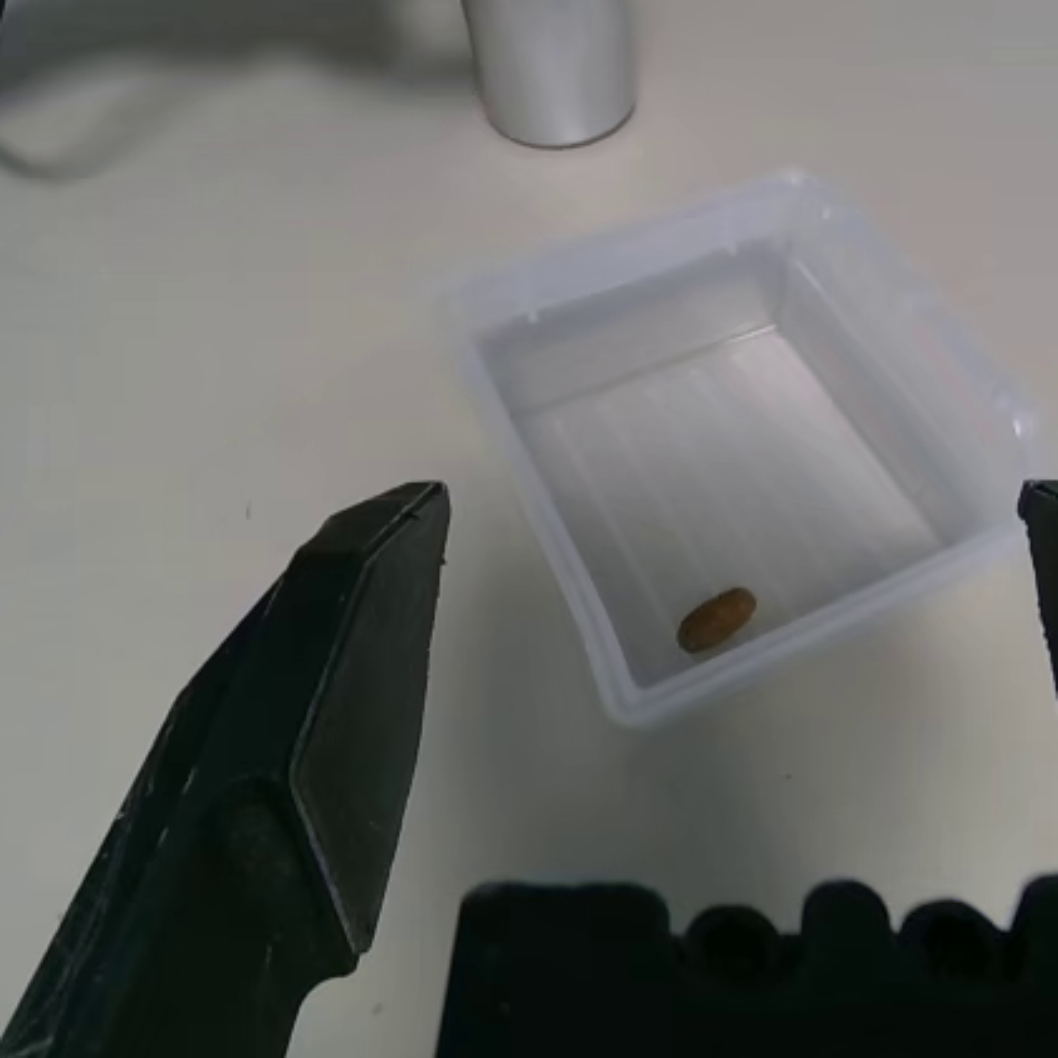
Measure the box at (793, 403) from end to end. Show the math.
Actual size ≈ 12.1 cm
Edges: (532, 515), (964, 331)
Size in pixels = √((964 - 532)² + (515 - 331)²) = 470 px
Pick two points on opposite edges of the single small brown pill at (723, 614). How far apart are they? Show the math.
Actual size ≈ 1.9 cm
Edges: (685, 647), (750, 592)
Size in pixels = √((750 - 685)² + (647 - 592)²) = 85 px
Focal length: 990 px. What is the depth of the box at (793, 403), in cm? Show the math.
Depth = focal length · actual size / size in pixels = 990 · 12.1 / 470 = 25.5 cm
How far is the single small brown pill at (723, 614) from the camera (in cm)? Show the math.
Depth = focal length · actual size / size in pixels = 990 · 1.9 / 85 = 22.1 cm
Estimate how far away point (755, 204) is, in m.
0.270
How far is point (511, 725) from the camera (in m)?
0.216
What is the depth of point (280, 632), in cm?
8.9
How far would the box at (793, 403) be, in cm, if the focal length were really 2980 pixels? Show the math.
Depth = focal length · actual size / size in pixels = 2980 · 12.1 / 470 = 76.7 cm
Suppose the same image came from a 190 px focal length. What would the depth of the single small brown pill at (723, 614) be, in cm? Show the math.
Depth = focal length · actual size / size in pixels = 190 · 1.9 / 85 = 4.2 cm
